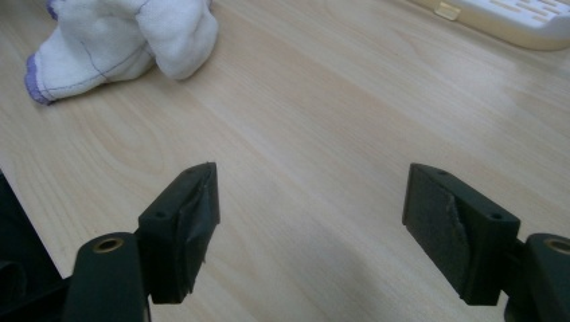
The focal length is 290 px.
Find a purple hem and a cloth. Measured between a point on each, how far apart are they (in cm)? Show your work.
Purple hem: pixel (30, 81), depth ≈ 18.4 cm
Cloth: pixel (113, 35), depth ≈ 18.1 cm
Offset in the image plane ≈ 6.1 cm
Depth offset = 18.4 − 18.1 = 0.3 cm
Distance = √(offset in the image plane² + depth offset²) = √(6.1² + 0.3²) = 6.1 cm
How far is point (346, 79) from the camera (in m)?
0.196
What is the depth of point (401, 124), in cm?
17.5
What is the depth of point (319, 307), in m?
0.123
